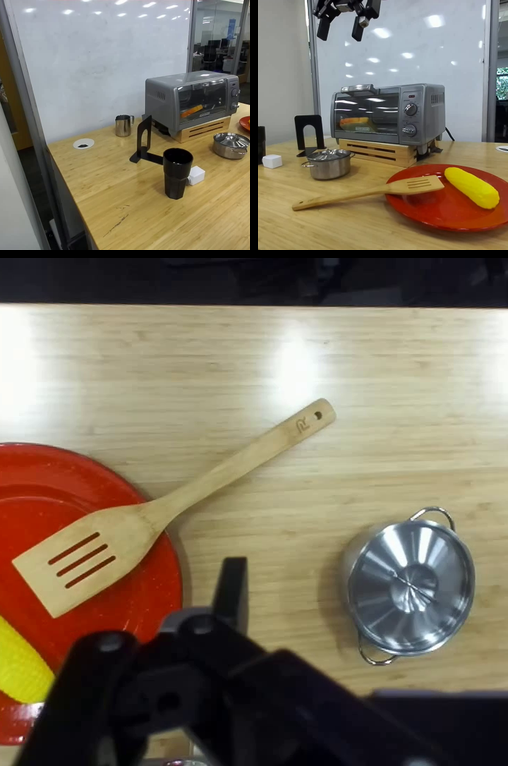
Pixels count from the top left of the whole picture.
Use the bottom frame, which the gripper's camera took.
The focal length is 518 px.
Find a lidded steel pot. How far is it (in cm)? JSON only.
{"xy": [413, 590], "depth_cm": 45.4}
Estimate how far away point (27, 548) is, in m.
0.439
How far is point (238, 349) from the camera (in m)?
0.459
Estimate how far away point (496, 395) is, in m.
0.511
